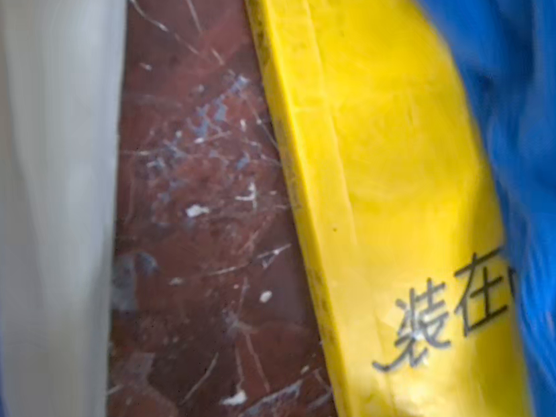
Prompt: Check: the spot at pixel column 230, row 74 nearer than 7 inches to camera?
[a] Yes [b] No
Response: [a] Yes

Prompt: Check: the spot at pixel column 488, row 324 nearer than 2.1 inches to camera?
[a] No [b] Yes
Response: [a] No

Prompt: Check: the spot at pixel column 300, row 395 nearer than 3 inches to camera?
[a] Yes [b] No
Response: [b] No

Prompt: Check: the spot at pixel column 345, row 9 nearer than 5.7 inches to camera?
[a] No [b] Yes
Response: [b] Yes

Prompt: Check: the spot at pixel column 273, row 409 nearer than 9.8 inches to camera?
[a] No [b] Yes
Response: [b] Yes

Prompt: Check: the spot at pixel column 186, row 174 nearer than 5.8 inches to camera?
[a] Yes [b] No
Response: [a] Yes

